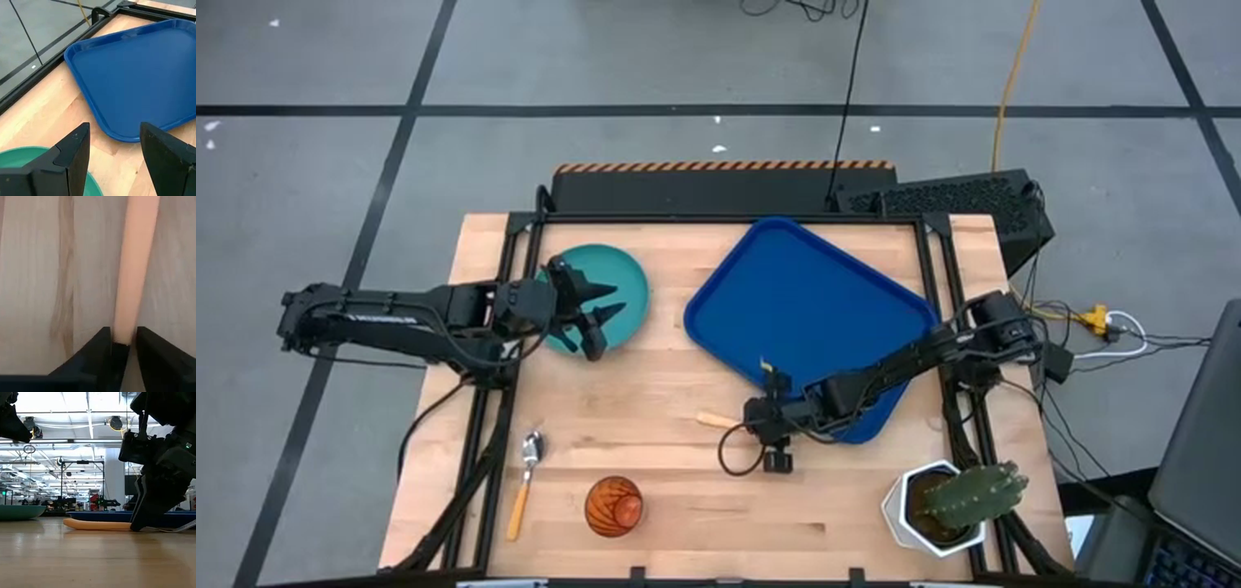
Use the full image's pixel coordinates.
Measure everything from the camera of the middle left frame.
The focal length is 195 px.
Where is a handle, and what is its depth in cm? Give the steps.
Pixel: (136, 264)
Endpoints: (120, 264), (146, 268)
Size in the image = √((146 − 120)² + (268 − 264)²) = 26 px
True size ≈ 1.1 cm
Distance from the camera = focal length × true size ÷ size in the image = 195 × 1.1 ÷ 26 = 8.3 cm
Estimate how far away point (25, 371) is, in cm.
9.0
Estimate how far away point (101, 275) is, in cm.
9.5
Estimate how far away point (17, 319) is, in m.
0.095
